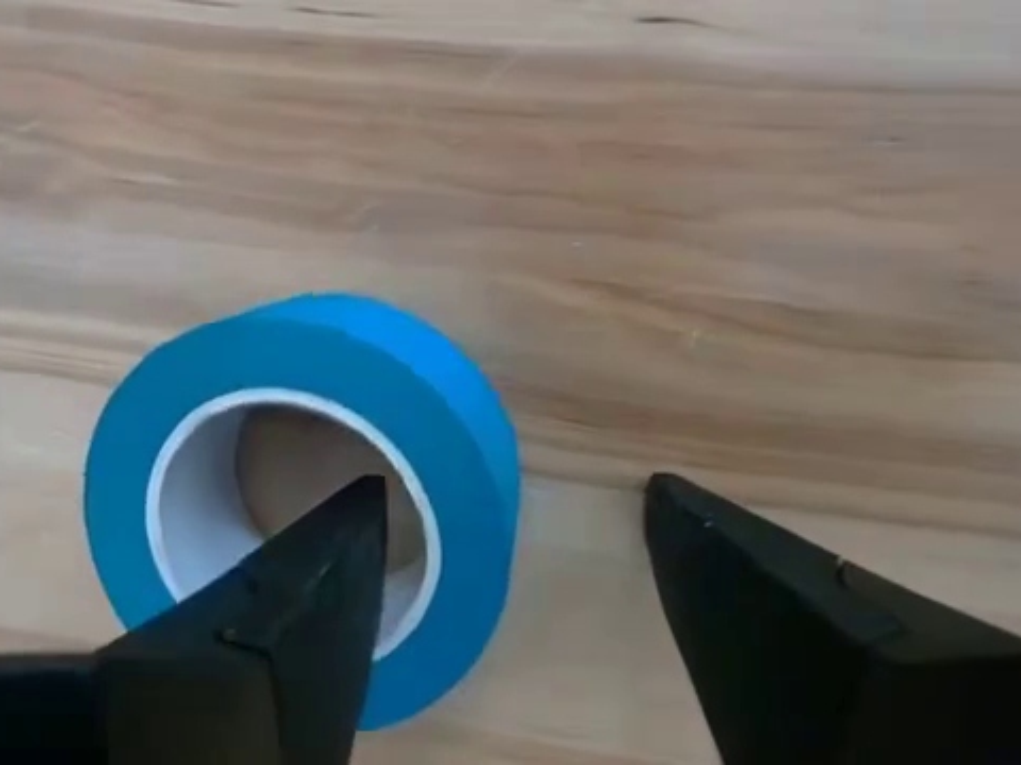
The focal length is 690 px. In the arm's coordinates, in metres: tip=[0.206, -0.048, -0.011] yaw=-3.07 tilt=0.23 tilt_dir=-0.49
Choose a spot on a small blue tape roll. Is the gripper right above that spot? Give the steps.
Small blue tape roll: pixel (298, 491)
Going straight down, the gripper lands at: (527, 499)
Error right in the picture ~ -0.040 m
Error up in the picture ~ -0.003 m
Picture right, in the arm's axes = (cos(yaw), sin(yaw)) = (cos(-3.07), sin(-3.07)) = (-0.997, -0.072)
Picture up, in the arm's axes = (-sin(yaw), cos(yaw)) = (0.072, -0.997)
Move = error right * picture right + error up * picture up = -0.040 * (-0.997, -0.072) + (-0.003) * (0.072, -0.997) = (0.040, 0.006) m
Target = tip + move = (0.206, -0.048) + (0.040, 0.006) = (0.246, -0.042) m
Length of the move = sqrt(0.040**2 + 0.006**2) = 0.040 m
Lined up (within 0.02 m)? 0.040 >= 0.02, so no
